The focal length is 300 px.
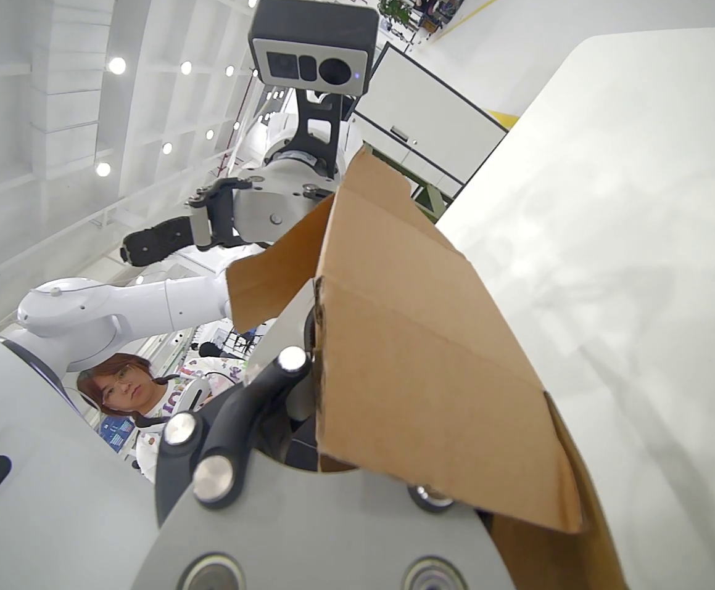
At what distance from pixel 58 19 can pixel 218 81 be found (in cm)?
279.5

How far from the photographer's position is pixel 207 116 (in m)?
5.317

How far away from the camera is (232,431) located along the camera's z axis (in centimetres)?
6.5

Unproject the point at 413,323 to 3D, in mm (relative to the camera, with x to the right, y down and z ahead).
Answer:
(16, 8, 86)

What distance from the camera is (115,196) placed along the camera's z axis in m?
4.486

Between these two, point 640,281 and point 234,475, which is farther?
point 640,281

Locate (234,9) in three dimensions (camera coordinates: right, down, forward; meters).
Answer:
(-2.084, -4.853, 4.276)

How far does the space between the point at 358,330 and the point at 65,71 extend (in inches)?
208.45

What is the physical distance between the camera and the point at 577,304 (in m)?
0.250

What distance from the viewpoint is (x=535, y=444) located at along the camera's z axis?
84mm

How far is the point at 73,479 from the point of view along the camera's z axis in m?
0.294

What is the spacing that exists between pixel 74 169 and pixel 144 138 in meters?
1.189

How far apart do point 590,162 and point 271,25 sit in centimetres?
32.1

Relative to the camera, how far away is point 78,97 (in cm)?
319.1

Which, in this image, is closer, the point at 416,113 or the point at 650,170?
the point at 650,170

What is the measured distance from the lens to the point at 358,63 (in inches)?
5.54

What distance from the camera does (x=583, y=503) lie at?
7.9 cm

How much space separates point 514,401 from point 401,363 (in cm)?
4.2

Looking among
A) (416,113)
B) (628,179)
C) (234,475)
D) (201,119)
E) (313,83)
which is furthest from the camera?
(201,119)

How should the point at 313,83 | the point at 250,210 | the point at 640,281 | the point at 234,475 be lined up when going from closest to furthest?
the point at 234,475
the point at 313,83
the point at 250,210
the point at 640,281

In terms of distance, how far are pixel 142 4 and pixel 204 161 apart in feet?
10.141

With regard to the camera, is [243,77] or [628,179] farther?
[243,77]

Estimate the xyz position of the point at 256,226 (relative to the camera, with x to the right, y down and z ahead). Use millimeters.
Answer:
(-69, -47, 193)
